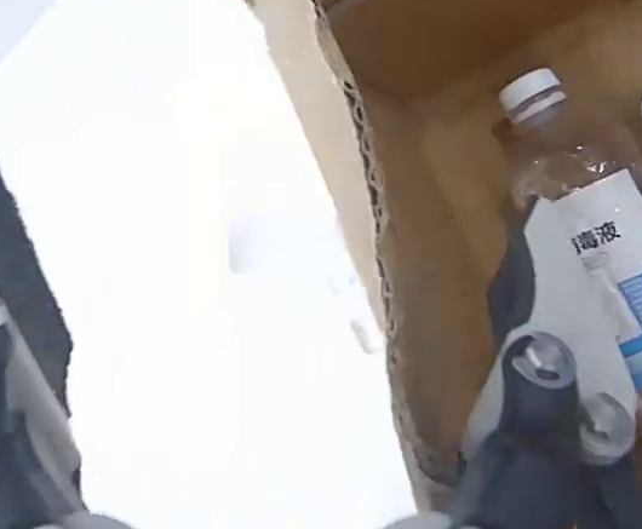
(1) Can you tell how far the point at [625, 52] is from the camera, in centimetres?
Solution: Roughly 29cm
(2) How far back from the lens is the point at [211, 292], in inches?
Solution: Roughly 18in
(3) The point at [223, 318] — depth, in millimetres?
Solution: Roughly 449mm
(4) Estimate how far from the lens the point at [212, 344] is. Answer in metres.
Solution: Roughly 0.46m
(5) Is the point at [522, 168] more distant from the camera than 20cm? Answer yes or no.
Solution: Yes
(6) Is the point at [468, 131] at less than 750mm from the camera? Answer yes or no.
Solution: Yes
